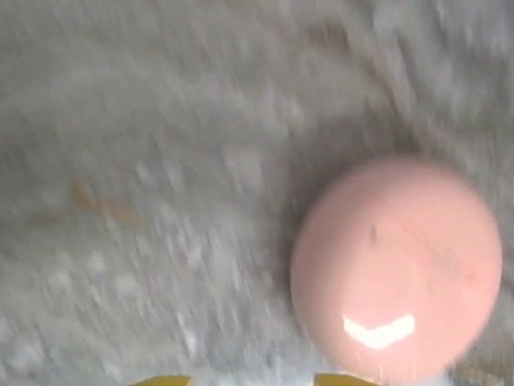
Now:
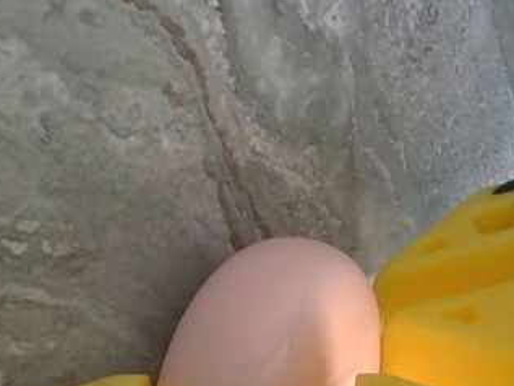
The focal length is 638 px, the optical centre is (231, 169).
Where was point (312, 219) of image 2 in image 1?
[492, 192]
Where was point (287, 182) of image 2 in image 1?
[466, 164]
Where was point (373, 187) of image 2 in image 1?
out of view
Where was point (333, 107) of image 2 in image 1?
[504, 106]
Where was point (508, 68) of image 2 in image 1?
out of view
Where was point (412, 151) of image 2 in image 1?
out of view
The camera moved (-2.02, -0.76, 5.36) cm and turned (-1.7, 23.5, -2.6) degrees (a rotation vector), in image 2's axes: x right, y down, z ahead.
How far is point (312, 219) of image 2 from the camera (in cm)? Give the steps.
Match in image 1: (492, 192)
Lens distortion: small
Corrected for the turn = (492, 192) rotated by (1.7, -23.5, 2.6) degrees = (216, 177)
Parallax in x = 216 − 312 = -96 px
Pixels from centre = 216 − 231 = -15 px
Depth = (focal length × move right − pixels from centre × move ahead) ÷ parallax = (638 × (-2.02) − (-15) × 5.36) ÷ (-96) = (-1288.76 − (-80.4)) ÷ (-96) = -1208.36 ÷ (-96) = 12.6 cm
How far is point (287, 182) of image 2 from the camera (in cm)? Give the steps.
Match in image 1: (466, 164)
Lens distortion: small
Corrected for the turn = (466, 164) rotated by (1.7, -23.5, 2.6) degrees = (195, 150)
Parallax in x = 195 − 287 = -92 px
Pixels from centre = 195 − 231 = -36 px
Depth = (focal length × move right − pixels from centre × move ahead) ÷ parallax = (638 × (-2.02) − (-36) × 5.36) ÷ (-92) = (-1288.76 − (-192.96)) ÷ (-92) = -1095.8 ÷ (-92) = 11.9 cm
